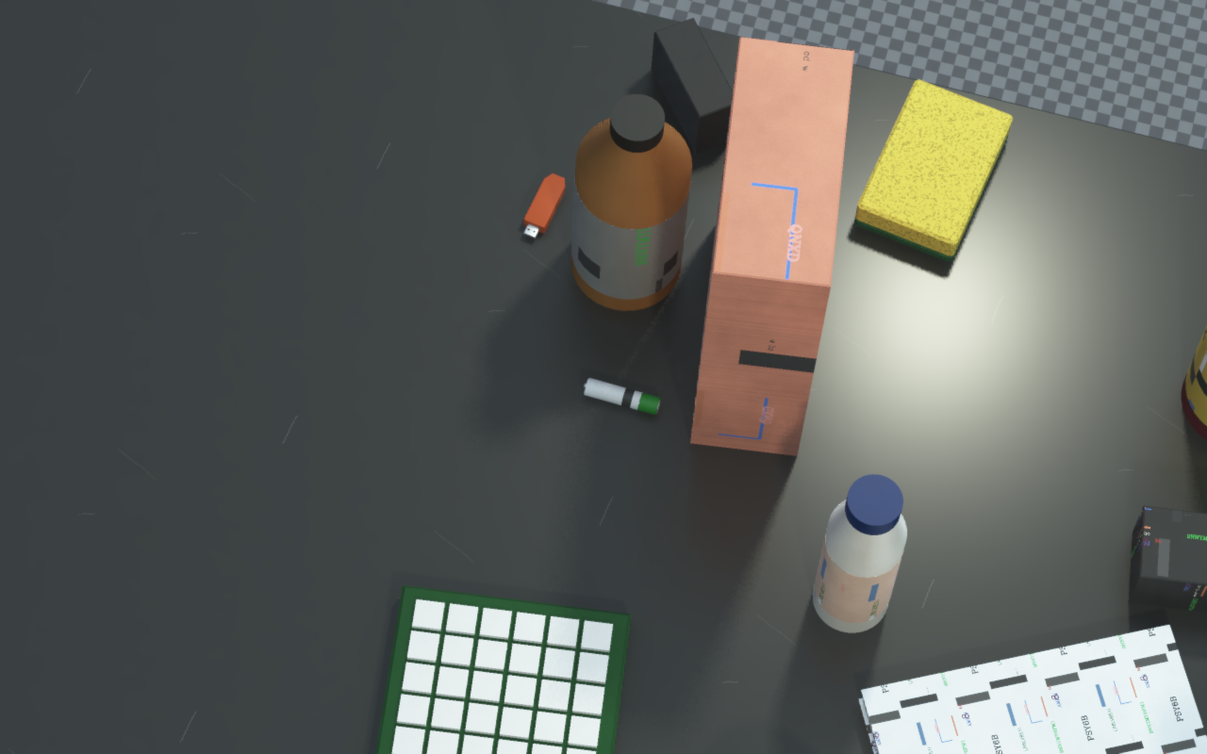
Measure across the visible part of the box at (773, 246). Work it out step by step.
Physical size ≈ 6.3 cm
Edges: (714, 240), (833, 254)
Size in the image = √((833 − 714)² + (254 − 240)²) = 120 px
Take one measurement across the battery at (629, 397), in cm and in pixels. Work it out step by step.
Physical size ≈ 4.5 cm
Edges: (584, 385), (658, 406)
Size in the image = √((658 − 584)² + (406 − 385)²) = 77 px
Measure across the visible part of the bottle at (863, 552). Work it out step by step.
Physical size ≈ 4.2 cm
Edges: (824, 543), (899, 562)
Size in the image = √((899 − 824)² + (562 − 543)²) = 77 px
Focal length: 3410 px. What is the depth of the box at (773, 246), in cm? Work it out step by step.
Distance = focal length × physical size ÷ size in the image = 3410 × 6.3 ÷ 120 = 179.0 cm
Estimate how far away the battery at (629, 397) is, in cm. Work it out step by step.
Distance = focal length × physical size ÷ size in the image = 3410 × 4.5 ÷ 77 = 199.3 cm
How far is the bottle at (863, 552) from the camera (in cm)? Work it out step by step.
Distance = focal length × physical size ÷ size in the image = 3410 × 4.2 ÷ 77 = 186.0 cm
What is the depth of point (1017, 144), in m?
2.071
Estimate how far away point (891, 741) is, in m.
1.883
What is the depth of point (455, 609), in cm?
190.8
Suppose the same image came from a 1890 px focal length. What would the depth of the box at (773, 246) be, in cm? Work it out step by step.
Distance = focal length × physical size ÷ size in the image = 1890 × 6.3 ÷ 120 = 99.2 cm
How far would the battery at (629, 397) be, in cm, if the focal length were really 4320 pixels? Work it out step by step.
Distance = focal length × physical size ÷ size in the image = 4320 × 4.5 ÷ 77 = 252.5 cm
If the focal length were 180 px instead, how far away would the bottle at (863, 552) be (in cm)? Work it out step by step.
Distance = focal length × physical size ÷ size in the image = 180 × 4.2 ÷ 77 = 9.8 cm
